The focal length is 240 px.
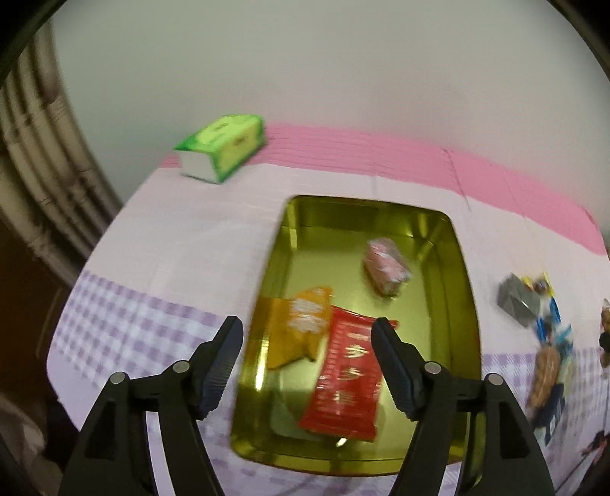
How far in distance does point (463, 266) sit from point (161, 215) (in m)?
0.38

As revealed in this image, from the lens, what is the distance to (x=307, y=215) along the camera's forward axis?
0.827ft

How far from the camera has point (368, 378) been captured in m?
0.16

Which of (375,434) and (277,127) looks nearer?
(375,434)

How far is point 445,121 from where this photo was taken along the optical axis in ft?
1.08

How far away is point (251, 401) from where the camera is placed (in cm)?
14.9

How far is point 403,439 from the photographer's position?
13.7 centimetres

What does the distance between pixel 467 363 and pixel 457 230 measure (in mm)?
183

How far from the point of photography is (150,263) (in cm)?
24.7

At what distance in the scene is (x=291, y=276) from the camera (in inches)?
9.09

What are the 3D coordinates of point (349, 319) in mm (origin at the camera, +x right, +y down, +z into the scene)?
(37, 52, 193)

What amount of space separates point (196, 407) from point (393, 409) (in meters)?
0.16

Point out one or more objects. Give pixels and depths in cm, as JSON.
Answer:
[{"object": "gold toffee tin", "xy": [463, 305], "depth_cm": 17.0}, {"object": "green tissue pack", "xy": [221, 147], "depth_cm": 29.7}, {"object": "plain pale wall", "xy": [343, 68], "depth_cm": 30.7}]

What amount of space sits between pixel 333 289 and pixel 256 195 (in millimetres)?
170

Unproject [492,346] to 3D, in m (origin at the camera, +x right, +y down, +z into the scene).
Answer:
(0.194, 0.092, 0.173)

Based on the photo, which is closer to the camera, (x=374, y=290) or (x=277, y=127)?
(x=374, y=290)

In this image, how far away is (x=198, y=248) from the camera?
0.26 metres
